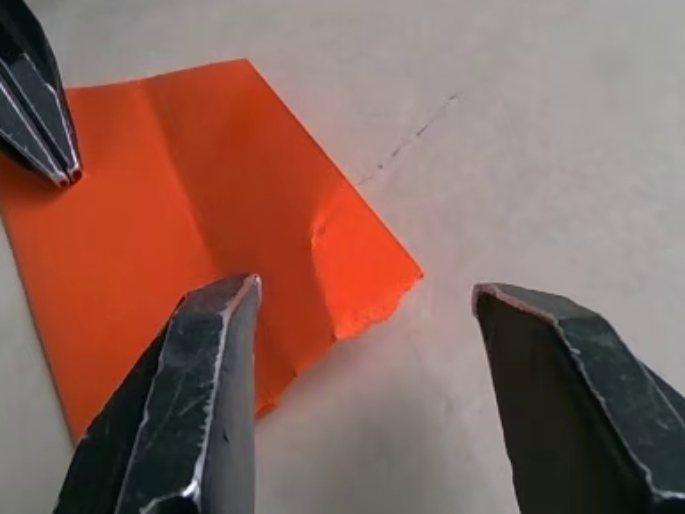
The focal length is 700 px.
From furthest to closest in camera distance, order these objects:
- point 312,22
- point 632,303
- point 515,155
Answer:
point 312,22 > point 515,155 > point 632,303

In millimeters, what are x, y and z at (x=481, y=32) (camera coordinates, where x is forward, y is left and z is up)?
(163, -33, 53)

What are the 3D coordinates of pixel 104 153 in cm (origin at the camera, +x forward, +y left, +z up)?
(17.5, 6.1, 2.6)

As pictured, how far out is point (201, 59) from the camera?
0.598ft

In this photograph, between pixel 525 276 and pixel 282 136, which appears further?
pixel 282 136

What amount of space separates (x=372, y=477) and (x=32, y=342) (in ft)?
0.268

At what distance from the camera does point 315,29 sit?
177 mm

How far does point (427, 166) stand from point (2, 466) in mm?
105

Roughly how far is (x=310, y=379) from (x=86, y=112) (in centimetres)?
10.5

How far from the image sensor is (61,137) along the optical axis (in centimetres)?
16.9

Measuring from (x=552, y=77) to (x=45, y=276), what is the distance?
0.123 meters

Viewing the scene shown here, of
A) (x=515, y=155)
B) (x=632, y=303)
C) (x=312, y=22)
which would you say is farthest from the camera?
(x=312, y=22)

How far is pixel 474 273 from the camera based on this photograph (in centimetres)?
13.1

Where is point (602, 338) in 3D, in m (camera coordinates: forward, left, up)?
(0.077, -0.028, -0.009)

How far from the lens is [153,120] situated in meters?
0.178

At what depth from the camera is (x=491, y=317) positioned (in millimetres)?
99

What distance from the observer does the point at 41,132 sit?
0.168m

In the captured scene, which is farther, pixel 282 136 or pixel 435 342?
pixel 282 136

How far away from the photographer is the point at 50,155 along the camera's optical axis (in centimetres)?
16.8

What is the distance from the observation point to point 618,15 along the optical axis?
15.4cm

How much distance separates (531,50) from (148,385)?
12.1 cm
